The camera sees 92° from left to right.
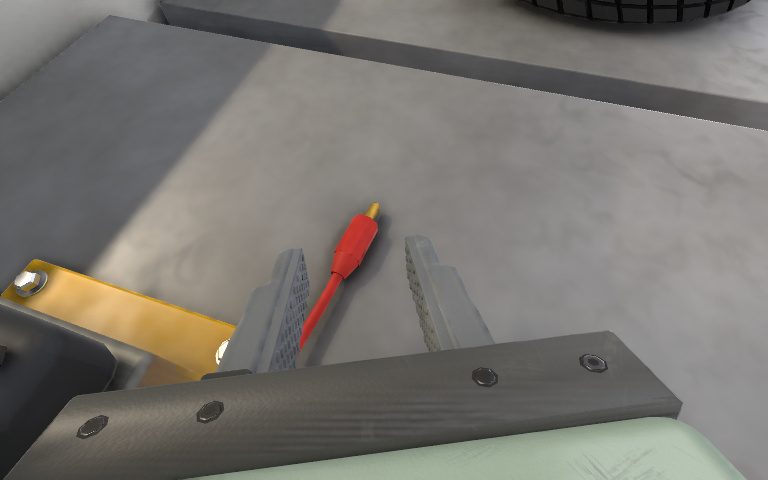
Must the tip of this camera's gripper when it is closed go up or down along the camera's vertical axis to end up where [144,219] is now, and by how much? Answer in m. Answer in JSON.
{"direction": "up", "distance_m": 0.023}

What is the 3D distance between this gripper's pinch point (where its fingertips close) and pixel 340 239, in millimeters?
76

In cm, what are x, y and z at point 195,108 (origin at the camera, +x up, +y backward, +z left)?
(10.8, -30.5, 15.5)

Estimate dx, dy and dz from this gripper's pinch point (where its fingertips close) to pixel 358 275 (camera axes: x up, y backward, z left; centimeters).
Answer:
(-1.2, -6.0, 0.3)

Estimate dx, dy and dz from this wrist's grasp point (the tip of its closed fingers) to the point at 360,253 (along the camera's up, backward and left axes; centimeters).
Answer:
(0.2, -5.4, 0.2)

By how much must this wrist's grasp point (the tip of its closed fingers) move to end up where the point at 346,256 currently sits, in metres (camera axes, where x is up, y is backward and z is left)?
(0.000, -0.050, 0.010)

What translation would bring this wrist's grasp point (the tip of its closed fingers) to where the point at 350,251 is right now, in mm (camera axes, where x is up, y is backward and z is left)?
(3, -51, 7)

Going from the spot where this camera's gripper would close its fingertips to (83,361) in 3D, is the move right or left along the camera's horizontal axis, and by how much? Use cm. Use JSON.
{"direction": "left", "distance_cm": 8.4}

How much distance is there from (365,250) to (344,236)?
1.5 centimetres

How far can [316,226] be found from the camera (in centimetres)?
24.2

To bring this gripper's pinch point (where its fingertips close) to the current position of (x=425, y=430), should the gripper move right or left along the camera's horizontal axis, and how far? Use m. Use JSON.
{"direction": "right", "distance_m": 0.019}

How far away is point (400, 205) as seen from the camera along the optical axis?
0.817 ft

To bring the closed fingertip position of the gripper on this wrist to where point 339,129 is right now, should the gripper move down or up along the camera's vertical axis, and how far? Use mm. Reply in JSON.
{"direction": "up", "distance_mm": 96}

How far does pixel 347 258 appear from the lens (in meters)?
0.21

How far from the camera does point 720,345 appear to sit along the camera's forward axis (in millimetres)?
197

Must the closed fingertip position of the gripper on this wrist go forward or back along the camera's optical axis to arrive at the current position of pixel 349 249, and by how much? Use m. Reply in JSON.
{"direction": "forward", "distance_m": 0.051}

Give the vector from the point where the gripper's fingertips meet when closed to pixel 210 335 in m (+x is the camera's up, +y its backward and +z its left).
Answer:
(-0.041, -0.033, 0.080)

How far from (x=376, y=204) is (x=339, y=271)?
0.170ft

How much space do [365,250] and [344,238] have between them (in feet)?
0.05

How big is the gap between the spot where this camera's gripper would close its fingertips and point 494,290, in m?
0.10
